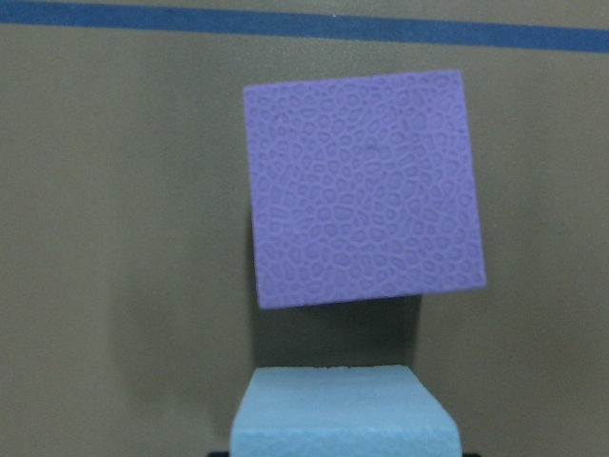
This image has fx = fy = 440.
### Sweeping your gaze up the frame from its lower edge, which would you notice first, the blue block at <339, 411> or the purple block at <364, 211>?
The blue block

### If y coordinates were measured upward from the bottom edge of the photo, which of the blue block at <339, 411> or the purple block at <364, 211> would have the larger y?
The purple block

